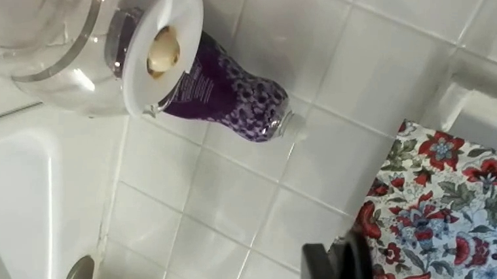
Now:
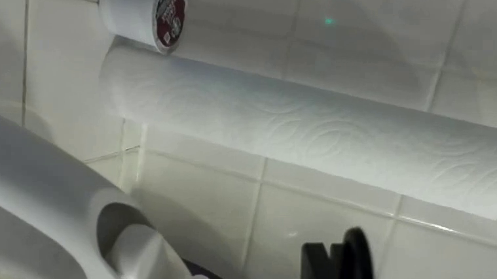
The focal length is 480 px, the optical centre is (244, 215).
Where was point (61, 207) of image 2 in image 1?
out of view
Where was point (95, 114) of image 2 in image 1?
out of view
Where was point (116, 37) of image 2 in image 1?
out of view
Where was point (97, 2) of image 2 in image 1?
out of view
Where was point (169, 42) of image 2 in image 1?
out of view
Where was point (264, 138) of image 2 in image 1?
out of view
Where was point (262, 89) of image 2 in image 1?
out of view
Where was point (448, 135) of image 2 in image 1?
out of view
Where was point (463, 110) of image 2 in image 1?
out of view
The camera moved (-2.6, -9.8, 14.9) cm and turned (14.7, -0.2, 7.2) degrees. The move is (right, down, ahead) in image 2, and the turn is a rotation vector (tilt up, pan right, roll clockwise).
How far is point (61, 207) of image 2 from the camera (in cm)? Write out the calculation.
Match in image 1: out of view, so can't triangulate
Depth by eye ≈ 14.8 cm
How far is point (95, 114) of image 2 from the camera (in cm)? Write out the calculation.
Match in image 1: out of view, so can't triangulate
Depth by eye ≈ 35.1 cm
